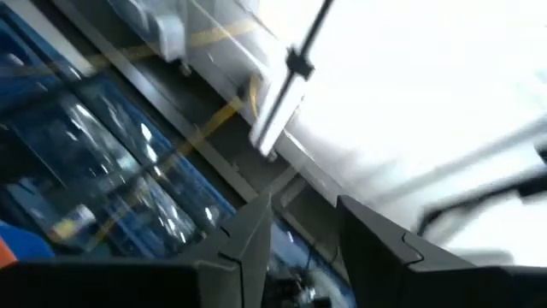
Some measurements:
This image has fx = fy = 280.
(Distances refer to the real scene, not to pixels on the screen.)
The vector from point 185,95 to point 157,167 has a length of 67.1 centimetres.
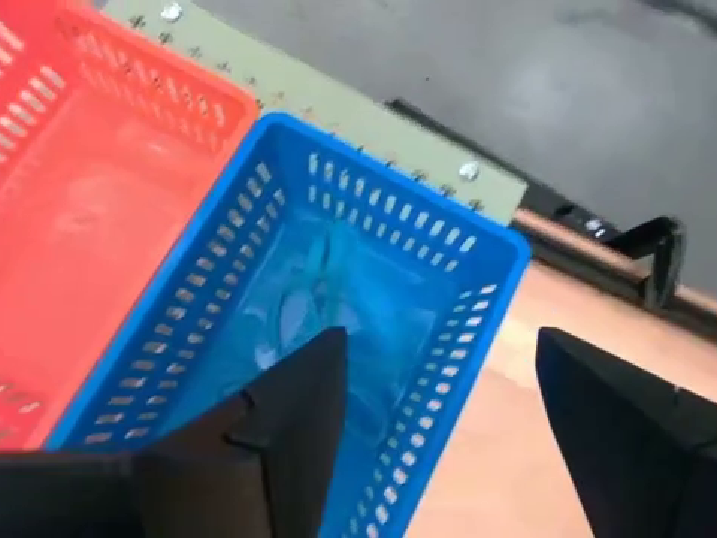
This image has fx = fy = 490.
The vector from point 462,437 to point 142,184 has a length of 27.7 centimetres.
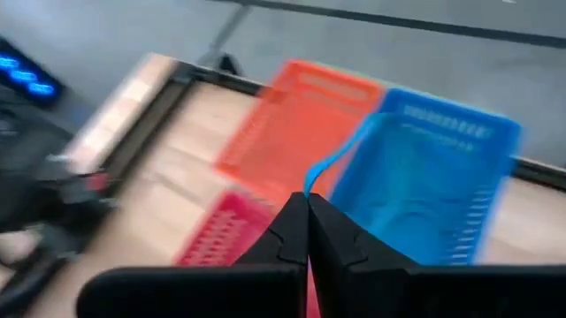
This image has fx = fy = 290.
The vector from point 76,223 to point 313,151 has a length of 45.9 centimetres.
